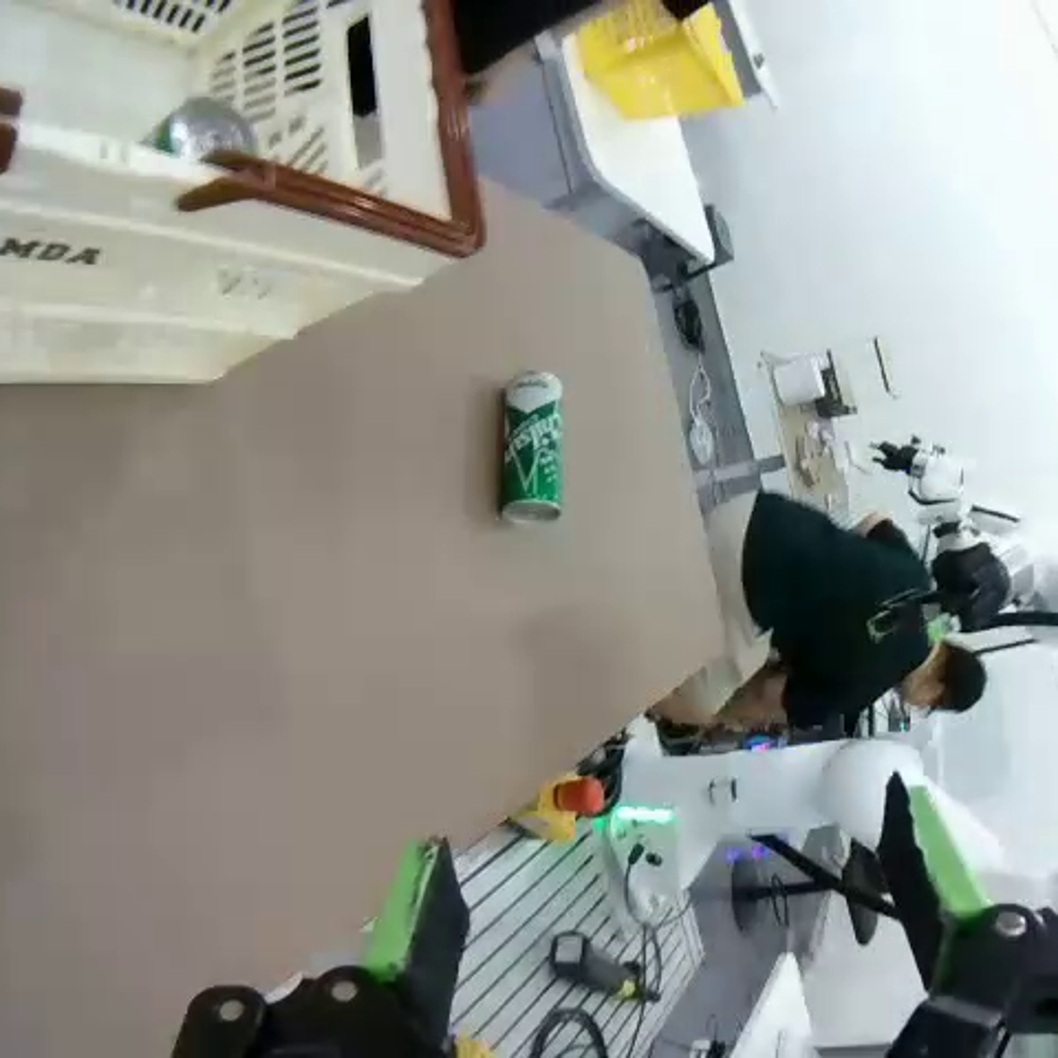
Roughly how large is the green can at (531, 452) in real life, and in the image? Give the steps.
Actual size ~ 13.2 cm
Endpoints: (531, 373), (531, 521)
Apparent size = 521 - 373 = 148 px
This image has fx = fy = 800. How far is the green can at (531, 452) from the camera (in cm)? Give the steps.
Depth = focal length * actual size / apparent size = 800 * 13.2 / 148 = 71.4 cm
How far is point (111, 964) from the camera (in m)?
0.28
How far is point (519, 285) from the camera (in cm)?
78.2
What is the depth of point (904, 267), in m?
3.76
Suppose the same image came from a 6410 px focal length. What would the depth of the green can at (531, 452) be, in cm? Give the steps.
Depth = focal length * actual size / apparent size = 6410 * 13.2 / 148 = 571.7 cm
